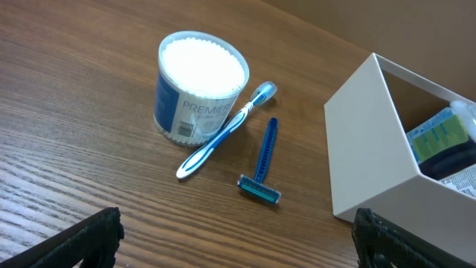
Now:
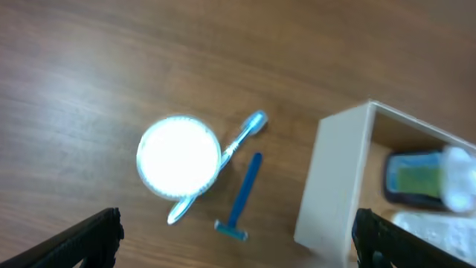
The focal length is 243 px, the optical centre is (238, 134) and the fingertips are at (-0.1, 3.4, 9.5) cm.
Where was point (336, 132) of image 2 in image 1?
[351, 92]
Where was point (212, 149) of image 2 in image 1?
[238, 67]
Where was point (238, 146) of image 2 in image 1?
[252, 107]
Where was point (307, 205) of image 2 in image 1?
[338, 171]
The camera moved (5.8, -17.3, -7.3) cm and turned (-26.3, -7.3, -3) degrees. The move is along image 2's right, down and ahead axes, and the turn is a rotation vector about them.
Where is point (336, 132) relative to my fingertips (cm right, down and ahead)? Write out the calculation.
In image 1: (351, 92)
Lens distortion: small
Corrected for the turn = (351, 92) rotated by (26.3, 7.3, 3) degrees = (429, -44)
Shift in y = -44 − 132 = -176 px
Pixels from centre = -44 − 134 = -178 px
Depth = (focal length × move down − pixels from centre × move ahead) ÷ shift = (243 × (-17.3) − (-178) × (-7.3)) ÷ (-176) = (-4203.9 − 1299.4) ÷ (-176) = -5503.3 ÷ (-176) = 31.3 cm
Right of the camera = (x − centre x) × depth ÷ focal length = (336 − 238) × 31.3 ÷ 243 = 12.6 cm
Down from the camera = (y − centre y) × depth ÷ focal length = (132 − 134) × 31.3 ÷ 243 = -0.3 cm
Offset = (right, down, depth) − fingertips = (12.6, -0.3, 31.3) − (-0.1, 3.4, 9.5) = (12.7, -3.7, 21.8) cm
If I closed now, would that point be between the fingertips? no
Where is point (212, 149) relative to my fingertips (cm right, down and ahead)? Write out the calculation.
In image 1: (238, 67)
Lens distortion: small
Corrected for the turn = (238, 67) rotated by (26.3, 7.3, 3) degrees = (283, -83)
Shift in y = -83 − 149 = -232 px
Pixels from centre = -83 − 134 = -217 px
Depth = (focal length × move down − pixels from centre × move ahead) ÷ shift = (243 × (-17.3) − (-217) × (-7.3)) ÷ (-232) = (-4203.9 − 1584.1) ÷ (-232) = -5788 ÷ (-232) = 24.9 cm
Right of the camera = (x − centre x) × depth ÷ focal length = (212 − 238) × 24.9 ÷ 243 = -2.7 cm
Down from the camera = (y − centre y) × depth ÷ focal length = (149 − 134) × 24.9 ÷ 243 = 1.5 cm
Offset = (right, down, depth) − fingertips = (-2.7, 1.5, 24.9) − (-0.1, 3.4, 9.5) = (-2.6, -1.9, 15.4) cm
If I closed now, would that point be between the fingertips? no
